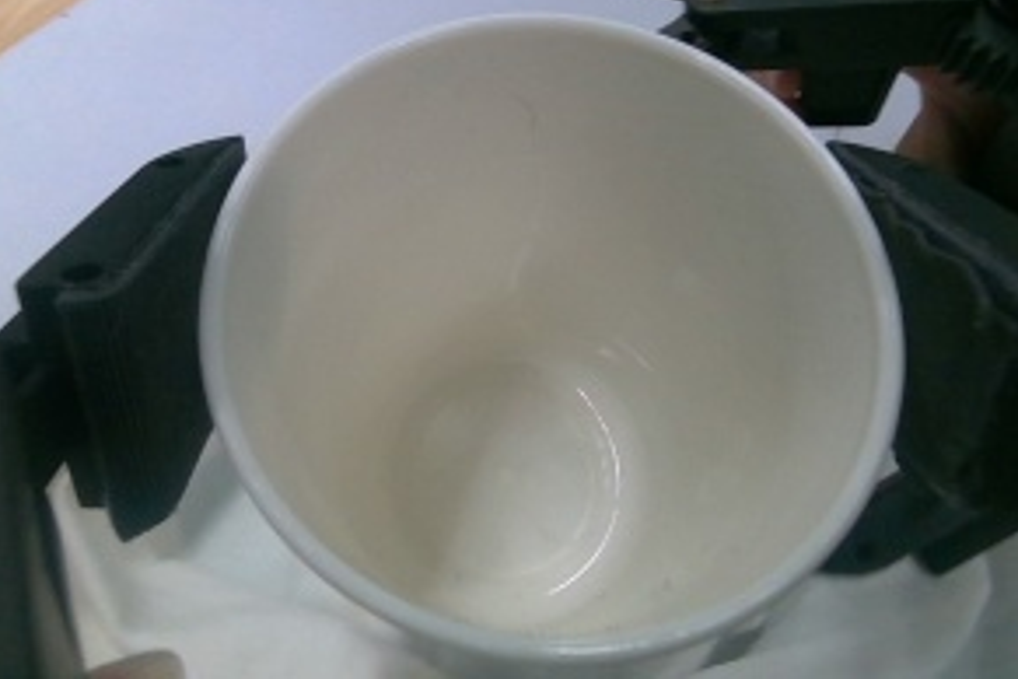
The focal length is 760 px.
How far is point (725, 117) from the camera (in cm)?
9.6
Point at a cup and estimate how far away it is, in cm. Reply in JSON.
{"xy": [543, 348], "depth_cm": 13.2}
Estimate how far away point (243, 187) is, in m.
0.088
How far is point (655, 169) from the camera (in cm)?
10.6
